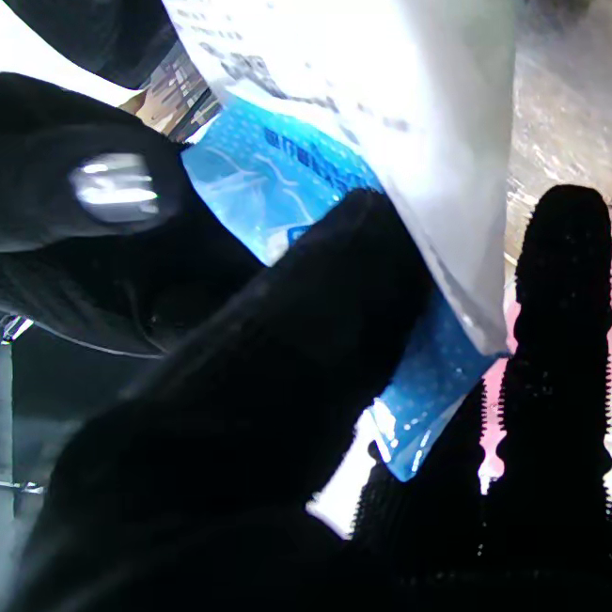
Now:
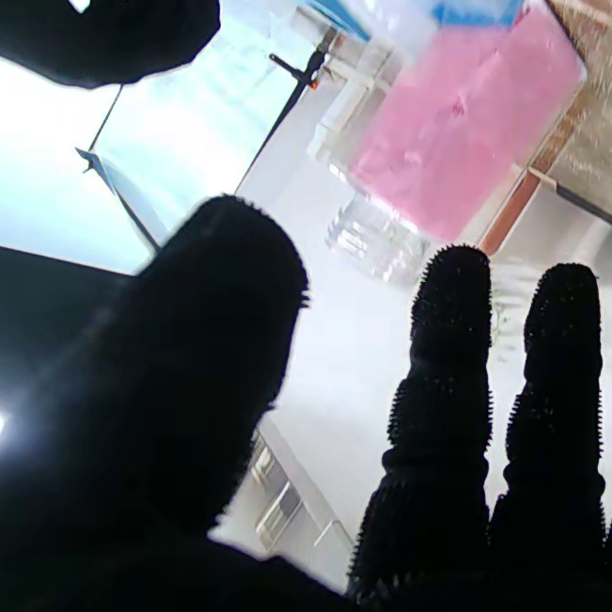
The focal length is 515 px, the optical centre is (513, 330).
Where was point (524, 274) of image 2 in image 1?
hidden
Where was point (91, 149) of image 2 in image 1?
hidden
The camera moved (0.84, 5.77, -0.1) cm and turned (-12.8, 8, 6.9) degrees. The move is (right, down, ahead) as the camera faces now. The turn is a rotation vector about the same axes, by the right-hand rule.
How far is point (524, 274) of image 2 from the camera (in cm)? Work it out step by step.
Match in image 1: hidden, so can't triangulate
Depth by eye ≈ 75.9 cm
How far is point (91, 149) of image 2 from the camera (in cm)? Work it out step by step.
Match in image 1: hidden, so can't triangulate
Depth by eye ≈ 267.5 cm
